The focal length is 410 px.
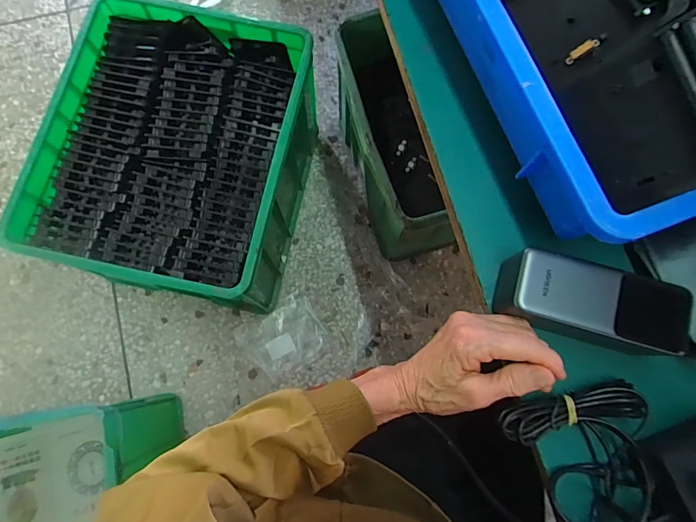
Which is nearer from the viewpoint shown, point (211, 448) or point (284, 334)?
point (211, 448)

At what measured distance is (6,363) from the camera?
42.74 inches

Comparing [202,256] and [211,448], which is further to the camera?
[202,256]

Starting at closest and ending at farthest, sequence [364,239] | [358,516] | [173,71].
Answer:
[358,516]
[173,71]
[364,239]

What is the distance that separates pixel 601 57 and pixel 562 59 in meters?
0.028

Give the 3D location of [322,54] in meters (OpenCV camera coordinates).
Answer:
(-0.084, -0.670, 1.338)

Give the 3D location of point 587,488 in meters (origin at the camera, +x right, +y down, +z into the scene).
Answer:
(0.191, 0.182, 0.323)

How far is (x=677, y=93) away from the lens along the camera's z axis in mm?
285

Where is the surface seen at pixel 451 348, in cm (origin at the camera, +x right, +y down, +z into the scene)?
(7.6, 6.4, 29.9)

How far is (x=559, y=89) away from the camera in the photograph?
0.350 m

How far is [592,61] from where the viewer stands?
1.080 feet

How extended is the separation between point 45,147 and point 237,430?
0.848m

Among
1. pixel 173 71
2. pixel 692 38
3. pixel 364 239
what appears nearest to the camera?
pixel 692 38

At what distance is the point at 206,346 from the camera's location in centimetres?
109.8

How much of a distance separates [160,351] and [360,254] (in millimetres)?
606

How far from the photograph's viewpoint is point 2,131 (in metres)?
1.248

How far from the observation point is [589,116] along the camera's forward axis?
1.068 ft

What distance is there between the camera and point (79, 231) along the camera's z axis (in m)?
0.821

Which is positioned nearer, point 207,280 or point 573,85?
point 573,85

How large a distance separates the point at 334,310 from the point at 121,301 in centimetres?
58.7

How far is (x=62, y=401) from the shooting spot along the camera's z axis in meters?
1.053

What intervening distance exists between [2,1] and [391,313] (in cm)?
166.3

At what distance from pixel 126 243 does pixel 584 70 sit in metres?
0.813
